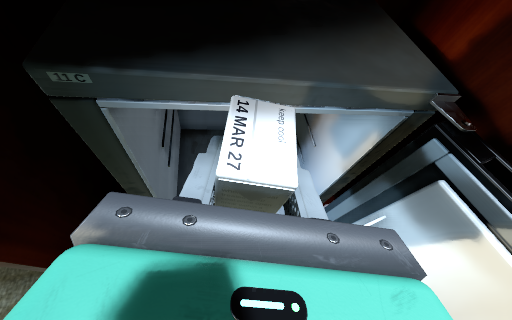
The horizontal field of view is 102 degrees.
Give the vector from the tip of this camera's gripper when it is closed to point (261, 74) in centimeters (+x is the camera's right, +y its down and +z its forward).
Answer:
(0.7, -6.9, 2.0)

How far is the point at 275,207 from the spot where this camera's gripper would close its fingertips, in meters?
0.058

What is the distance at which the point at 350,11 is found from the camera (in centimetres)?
29.9

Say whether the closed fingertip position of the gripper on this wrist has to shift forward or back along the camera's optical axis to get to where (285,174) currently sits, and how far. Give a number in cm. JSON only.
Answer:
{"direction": "back", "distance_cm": 6.6}

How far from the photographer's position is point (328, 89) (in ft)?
0.657

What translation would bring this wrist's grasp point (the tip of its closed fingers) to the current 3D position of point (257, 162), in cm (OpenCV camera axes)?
(0.3, 0.7, -6.6)

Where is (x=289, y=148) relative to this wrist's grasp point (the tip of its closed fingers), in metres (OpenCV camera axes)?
(0.020, 0.000, -0.058)

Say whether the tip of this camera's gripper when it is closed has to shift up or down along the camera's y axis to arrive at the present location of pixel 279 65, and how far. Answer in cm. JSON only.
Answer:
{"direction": "up", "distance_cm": 8.3}

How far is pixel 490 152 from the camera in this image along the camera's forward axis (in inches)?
8.29

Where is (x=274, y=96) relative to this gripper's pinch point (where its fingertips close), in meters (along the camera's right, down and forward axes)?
(0.020, -0.054, 0.034)

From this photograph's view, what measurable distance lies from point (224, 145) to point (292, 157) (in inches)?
1.34

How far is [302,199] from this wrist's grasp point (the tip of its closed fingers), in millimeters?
66

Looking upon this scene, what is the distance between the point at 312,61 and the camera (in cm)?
21.1

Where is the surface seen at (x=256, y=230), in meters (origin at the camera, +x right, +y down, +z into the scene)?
(0.000, 0.024, 0.071)

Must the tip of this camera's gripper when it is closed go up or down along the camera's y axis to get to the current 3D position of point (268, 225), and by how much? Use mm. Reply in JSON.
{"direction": "down", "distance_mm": 29}

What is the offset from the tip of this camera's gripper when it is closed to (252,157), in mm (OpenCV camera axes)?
(1, 5, -65)

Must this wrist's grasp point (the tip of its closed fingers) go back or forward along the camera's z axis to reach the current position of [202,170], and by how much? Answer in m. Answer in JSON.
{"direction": "back", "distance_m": 0.050}

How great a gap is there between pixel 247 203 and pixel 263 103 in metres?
0.058

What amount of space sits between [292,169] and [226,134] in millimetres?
37

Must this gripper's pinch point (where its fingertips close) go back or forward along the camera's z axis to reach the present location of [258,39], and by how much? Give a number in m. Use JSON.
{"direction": "forward", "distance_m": 0.050}
